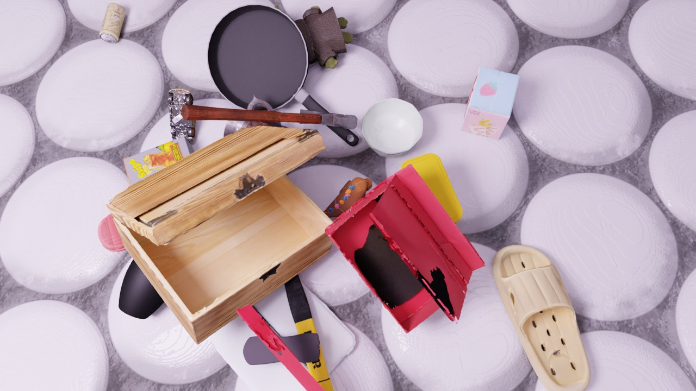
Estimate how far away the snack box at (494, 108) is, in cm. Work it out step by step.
Endpoints: (498, 70), (482, 136)
True size ≈ 12.9 cm
Size in the image = √((498 − 482)² + (136 − 70)²) = 68 px
Focal length ≈ 500 px
Distance = focal length × true size / size in the image = 500 × 12.9 / 68 = 94.9 cm
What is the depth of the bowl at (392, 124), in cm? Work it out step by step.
Endpoints: (361, 127), (423, 127)
True size ≈ 11.9 cm
Size in the image = 423 − 361 = 62 px
Distance = focal length × true size / size in the image = 500 × 11.9 / 62 = 96.0 cm
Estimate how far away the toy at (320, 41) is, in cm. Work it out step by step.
Endpoints: (330, 7), (330, 68)
True size ≈ 12.6 cm
Size in the image = 68 − 7 = 61 px
Distance = focal length × true size / size in the image = 500 × 12.6 / 61 = 103.3 cm
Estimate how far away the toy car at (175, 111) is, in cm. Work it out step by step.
Endpoints: (184, 89), (188, 142)
True size ≈ 10.6 cm
Size in the image = √((188 − 184)² + (142 − 89)²) = 53 px
Distance = focal length × true size / size in the image = 500 × 10.6 / 53 = 100.0 cm
